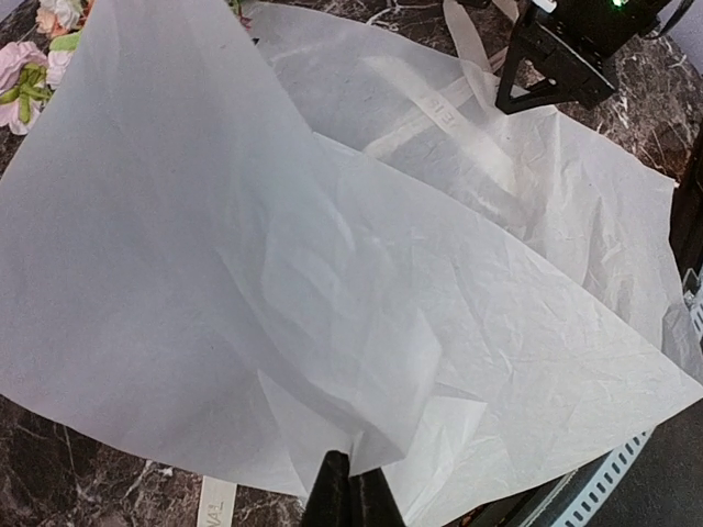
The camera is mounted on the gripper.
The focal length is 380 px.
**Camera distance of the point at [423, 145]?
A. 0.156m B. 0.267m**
B. 0.267m

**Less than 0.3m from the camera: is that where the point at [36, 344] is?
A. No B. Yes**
B. Yes

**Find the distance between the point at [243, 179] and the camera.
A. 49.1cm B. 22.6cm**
B. 22.6cm

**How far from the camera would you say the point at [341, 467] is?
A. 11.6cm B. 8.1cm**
B. 8.1cm

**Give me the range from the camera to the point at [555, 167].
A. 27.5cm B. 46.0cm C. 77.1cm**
A. 27.5cm

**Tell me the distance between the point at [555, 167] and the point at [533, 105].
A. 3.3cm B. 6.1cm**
B. 6.1cm

